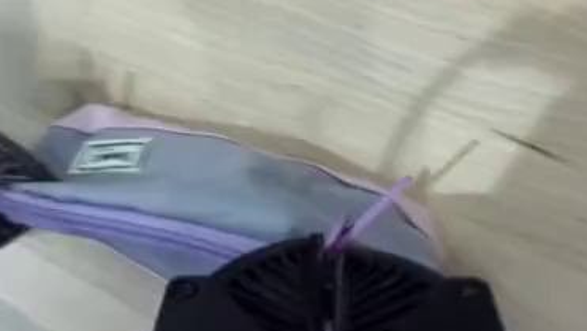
**Question:** What depth would a depth sensor at the camera report for the point at (49, 57)?
**Answer:** 36.0 cm

**Question:** What depth would a depth sensor at the camera report for the point at (530, 273)?
**Answer:** 27.0 cm

**Question:** What depth would a depth sensor at the camera report for the point at (475, 59)?
**Answer:** 27.0 cm

**Question:** What depth would a depth sensor at the camera report for the point at (581, 119)?
**Answer:** 25.6 cm

